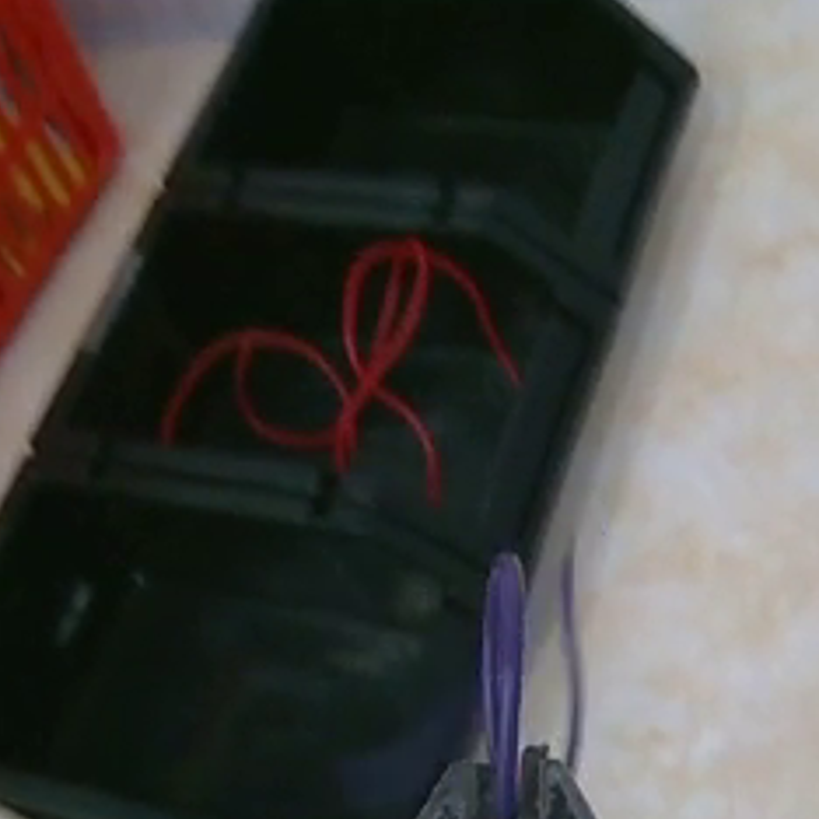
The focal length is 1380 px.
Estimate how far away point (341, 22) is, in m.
0.577
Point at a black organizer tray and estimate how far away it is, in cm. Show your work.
Position in the image: (208, 645)
Opposite edges: (105, 302), (543, 522)
Size in the image = sqrt((543 - 105)^2 + (522 - 302)^2) = 490 px
Physical size ≈ 18.5 cm
Distance from the camera = focal length * physical size / size in the image = 1380 * 18.5 / 490 = 52.1 cm
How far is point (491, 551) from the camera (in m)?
0.461
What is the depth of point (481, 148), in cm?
59.9
